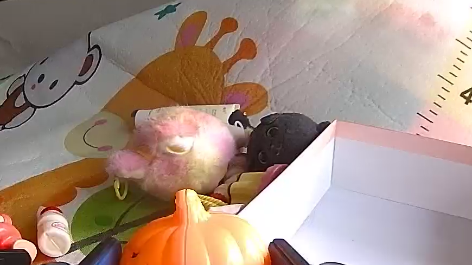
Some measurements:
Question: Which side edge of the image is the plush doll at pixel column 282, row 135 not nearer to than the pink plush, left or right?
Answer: Left.

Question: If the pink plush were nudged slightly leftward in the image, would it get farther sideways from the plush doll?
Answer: Yes.

